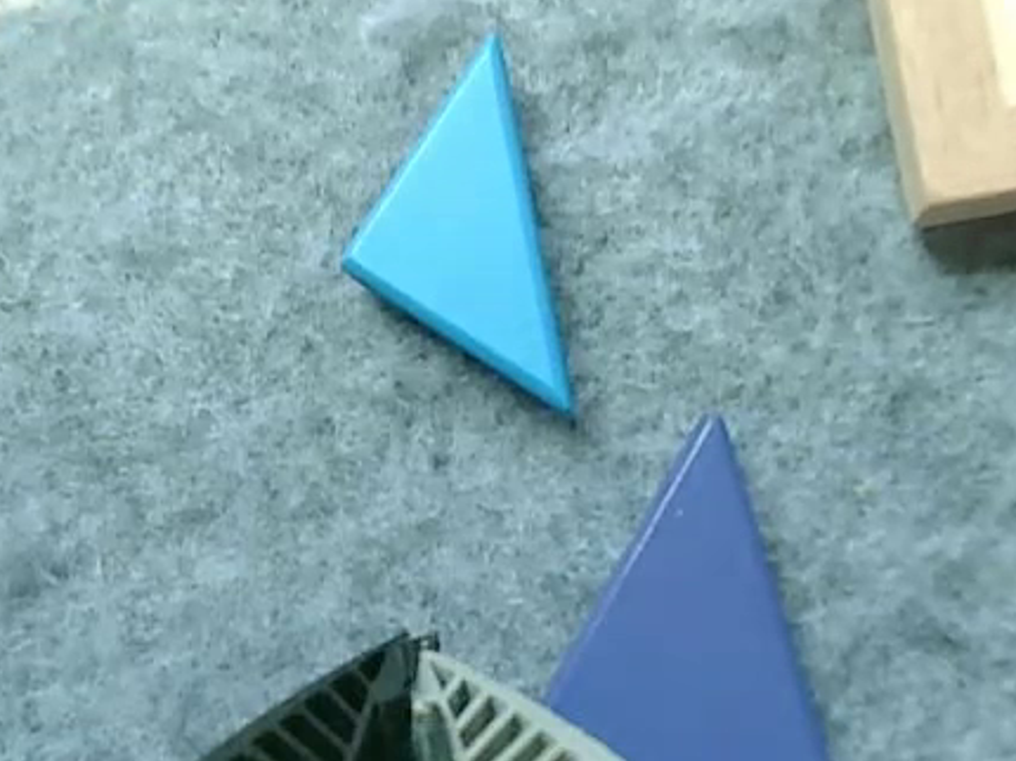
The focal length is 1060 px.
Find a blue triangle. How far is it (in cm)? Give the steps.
Location: (445, 246)
Endpoints: (342, 262), (534, 223)
Apparent size = √((534 - 342)² + (262 - 223)²) = 196 px
Actual size ≈ 2.4 cm
Depth = focal length × actual size / apparent size = 1060 × 2.4 / 196 = 13.0 cm
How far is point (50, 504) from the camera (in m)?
0.147
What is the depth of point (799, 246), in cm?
12.9
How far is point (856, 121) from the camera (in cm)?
12.9
